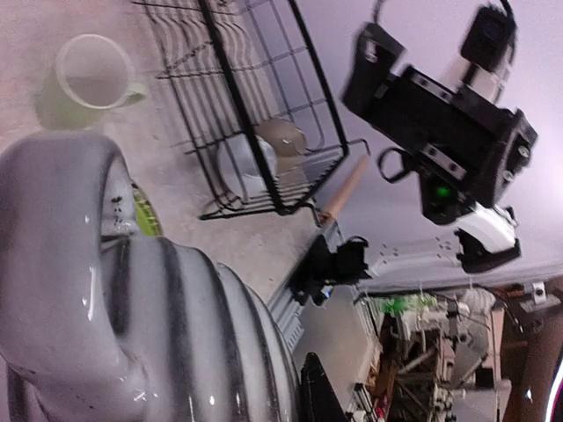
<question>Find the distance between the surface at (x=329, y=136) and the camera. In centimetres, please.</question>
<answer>73.8</answer>
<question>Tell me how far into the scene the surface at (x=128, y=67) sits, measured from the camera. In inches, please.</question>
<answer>10.3</answer>
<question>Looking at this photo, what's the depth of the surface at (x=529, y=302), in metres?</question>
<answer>0.678</answer>
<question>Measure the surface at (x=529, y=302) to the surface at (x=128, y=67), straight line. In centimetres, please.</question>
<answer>105.0</answer>
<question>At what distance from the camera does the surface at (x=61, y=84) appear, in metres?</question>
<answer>0.200</answer>
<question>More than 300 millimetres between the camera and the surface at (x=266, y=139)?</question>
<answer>Yes.</answer>
